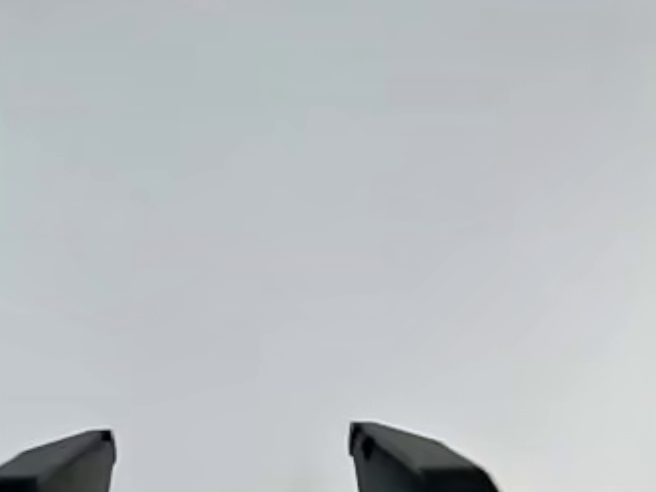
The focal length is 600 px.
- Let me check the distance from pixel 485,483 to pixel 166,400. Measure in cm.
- ~11.5 centimeters
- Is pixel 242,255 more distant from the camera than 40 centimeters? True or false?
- False
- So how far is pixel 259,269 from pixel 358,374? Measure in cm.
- ~5.3 centimeters
